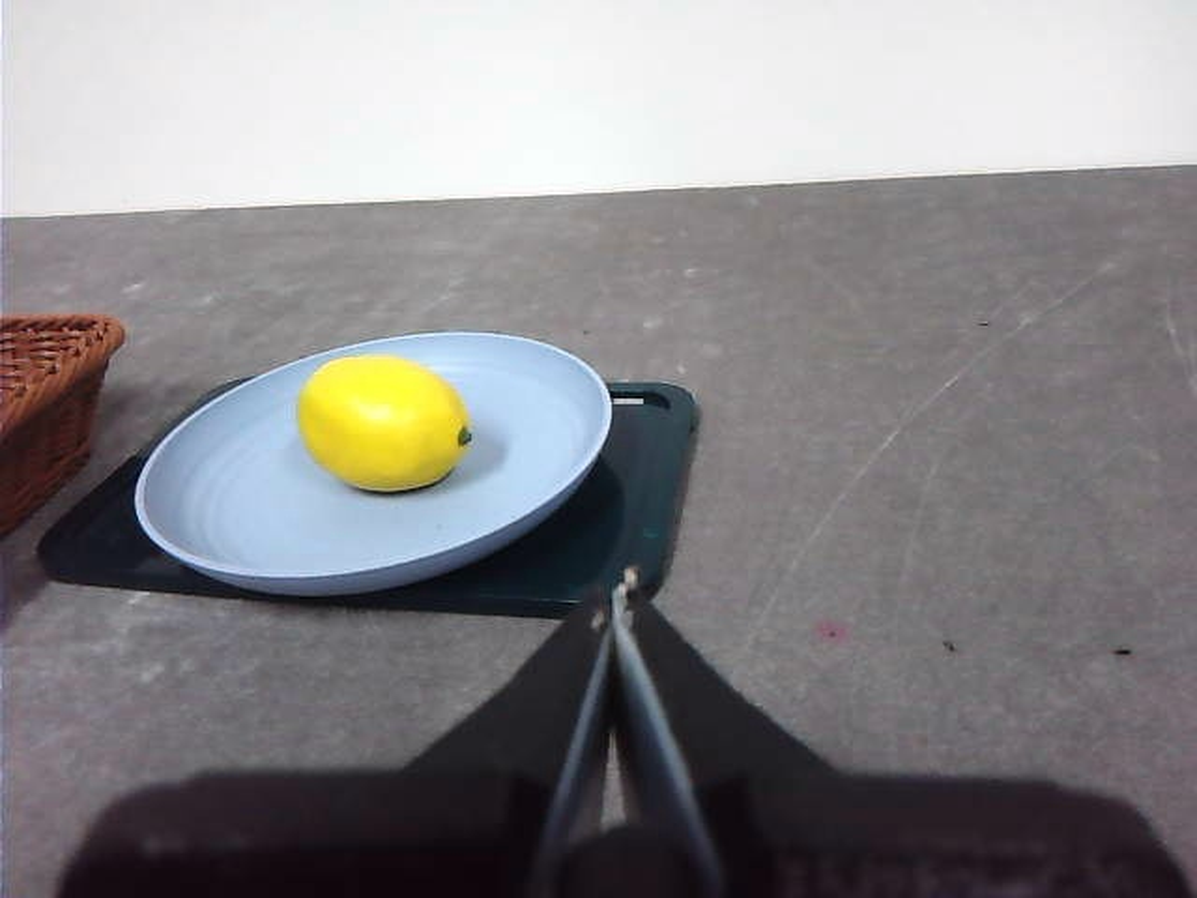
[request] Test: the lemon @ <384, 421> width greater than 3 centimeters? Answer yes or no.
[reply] yes
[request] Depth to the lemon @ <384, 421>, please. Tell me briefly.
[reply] Approximately 33.7 centimeters.
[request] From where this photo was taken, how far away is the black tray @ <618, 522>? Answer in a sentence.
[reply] That's 34.2 centimeters.
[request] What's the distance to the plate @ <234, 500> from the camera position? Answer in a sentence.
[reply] It's 37.0 centimeters away.
